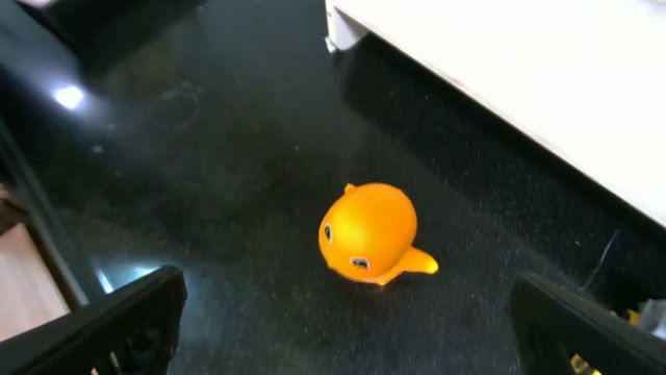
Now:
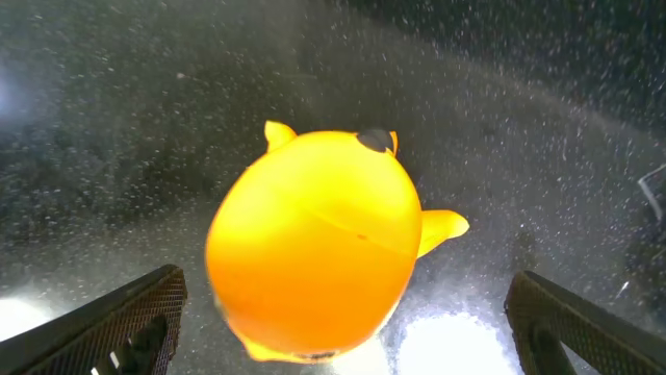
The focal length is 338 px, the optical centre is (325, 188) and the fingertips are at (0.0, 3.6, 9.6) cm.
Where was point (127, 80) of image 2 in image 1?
[265, 141]
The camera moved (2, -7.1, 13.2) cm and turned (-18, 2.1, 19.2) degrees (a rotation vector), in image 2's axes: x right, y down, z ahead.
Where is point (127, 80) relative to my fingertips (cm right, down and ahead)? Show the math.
Same point in image 1: (265, 141)
Lens distortion: small
Corrected for the turn = (265, 141) rotated by (18, -2.1, -19.2) degrees = (214, 53)
Parallax in x = 214 − 127 = 87 px
Pixels from centre = 214 − 325 = -111 px
Depth = (focal length × move right − pixels from centre × move ahead) ÷ parallax = (338 × 2 − (-111) × 13.2) ÷ 87 = (676 − (-1465.2)) ÷ 87 = 2141.2 ÷ 87 = 24.6 cm
Right of the camera = (x − centre x) × depth ÷ focal length = (127 − 325) × 24.6 ÷ 338 = -14.4 cm
Down from the camera = (y − centre y) × depth ÷ focal length = (80 − 188) × 24.6 ÷ 338 = -7.9 cm
From the fingertips = (right, down, depth) − fingertips = (-14.4, -7.9, 24.6) − (0.0, 3.6, 9.6) = (-14.4, -11.5, 15.0) cm
Would closing now pinch that exact spot? no
